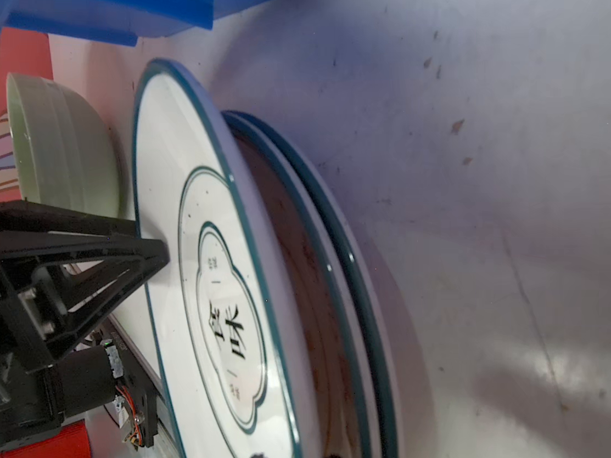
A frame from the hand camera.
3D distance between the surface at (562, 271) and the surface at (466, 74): 5.1 cm.
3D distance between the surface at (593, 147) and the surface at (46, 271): 21.5 cm.
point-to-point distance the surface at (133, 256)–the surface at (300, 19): 13.8 cm.
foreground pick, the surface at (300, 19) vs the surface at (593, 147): The surface at (593, 147).
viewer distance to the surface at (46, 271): 17.8 cm.
